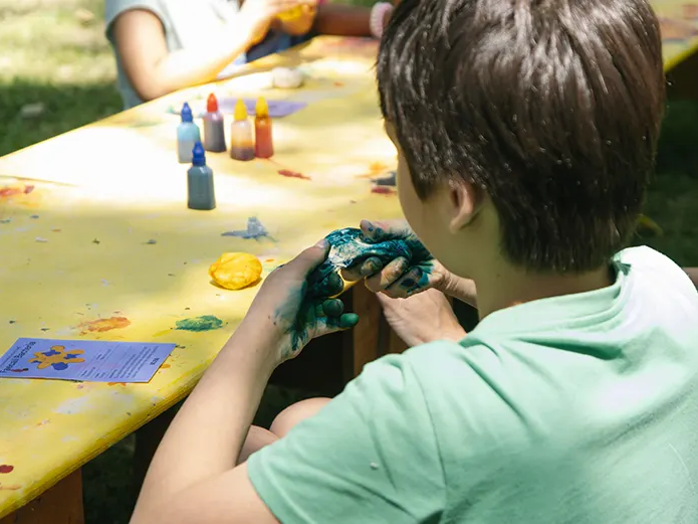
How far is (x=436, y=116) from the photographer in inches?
44.2

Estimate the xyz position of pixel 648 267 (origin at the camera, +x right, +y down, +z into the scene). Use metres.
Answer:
(0.36, 0.01, 1.27)

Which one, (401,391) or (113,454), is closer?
(401,391)

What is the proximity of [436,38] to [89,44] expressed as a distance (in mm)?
6792

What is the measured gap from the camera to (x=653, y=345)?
111 cm

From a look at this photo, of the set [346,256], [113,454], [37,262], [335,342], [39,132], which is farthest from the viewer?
[39,132]

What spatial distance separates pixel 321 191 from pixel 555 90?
53.9 inches

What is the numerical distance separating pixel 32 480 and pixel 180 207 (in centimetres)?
105

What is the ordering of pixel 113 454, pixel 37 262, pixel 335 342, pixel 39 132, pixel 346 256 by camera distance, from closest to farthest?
pixel 346 256
pixel 37 262
pixel 335 342
pixel 113 454
pixel 39 132

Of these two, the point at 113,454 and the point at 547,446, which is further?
the point at 113,454

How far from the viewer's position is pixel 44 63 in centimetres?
703

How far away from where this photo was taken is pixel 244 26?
3375mm

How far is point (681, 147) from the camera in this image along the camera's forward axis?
5.71 meters

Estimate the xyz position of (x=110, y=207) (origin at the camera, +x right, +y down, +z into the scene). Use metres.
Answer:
(-0.50, -0.11, 2.26)

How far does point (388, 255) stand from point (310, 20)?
2.43 meters

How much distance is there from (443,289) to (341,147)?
39.8 inches

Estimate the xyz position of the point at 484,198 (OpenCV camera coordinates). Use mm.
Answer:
(145, -67, 1135)

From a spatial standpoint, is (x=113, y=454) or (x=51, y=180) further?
(x=113, y=454)

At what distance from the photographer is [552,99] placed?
3.47 feet

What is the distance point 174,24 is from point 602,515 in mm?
2695

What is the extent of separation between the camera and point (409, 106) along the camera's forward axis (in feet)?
3.79

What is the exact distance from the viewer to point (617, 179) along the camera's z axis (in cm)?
111

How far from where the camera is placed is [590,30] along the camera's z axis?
108cm
